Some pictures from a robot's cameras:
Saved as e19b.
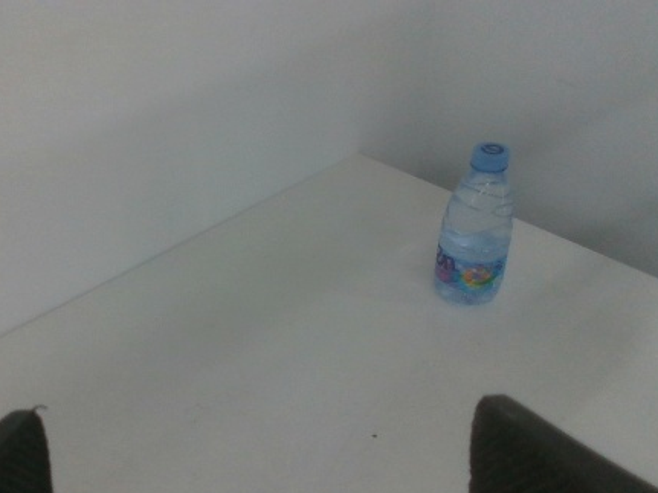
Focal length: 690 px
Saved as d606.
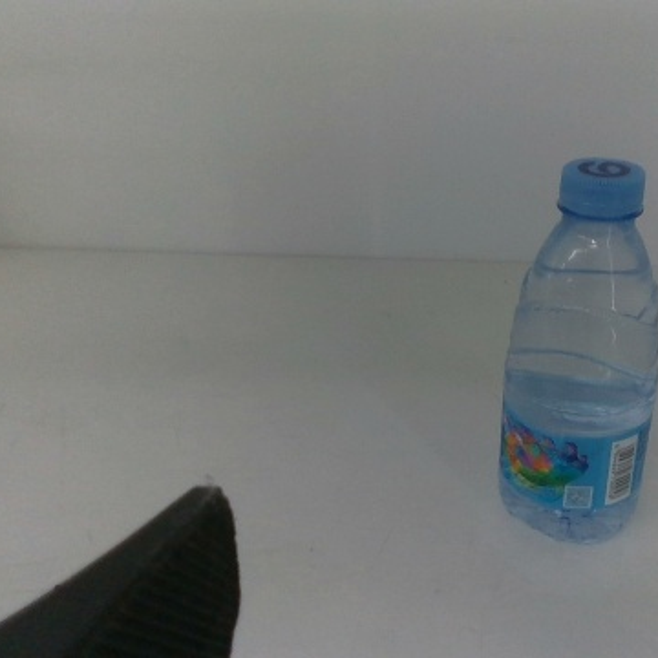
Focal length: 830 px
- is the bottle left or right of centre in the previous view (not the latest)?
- right
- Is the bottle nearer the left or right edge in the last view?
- right
